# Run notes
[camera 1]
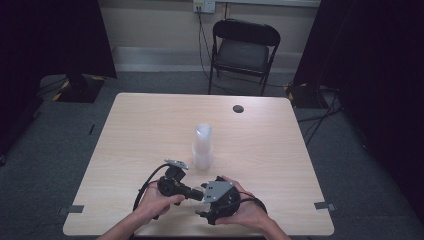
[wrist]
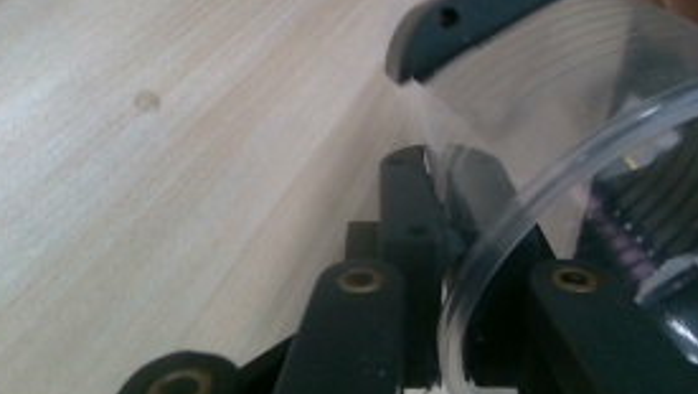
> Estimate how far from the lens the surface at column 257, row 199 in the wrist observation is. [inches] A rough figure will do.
6
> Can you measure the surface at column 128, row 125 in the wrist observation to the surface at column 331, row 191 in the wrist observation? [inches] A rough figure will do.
2
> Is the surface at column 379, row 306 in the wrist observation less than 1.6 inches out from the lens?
no
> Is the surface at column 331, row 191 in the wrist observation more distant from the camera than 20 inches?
no
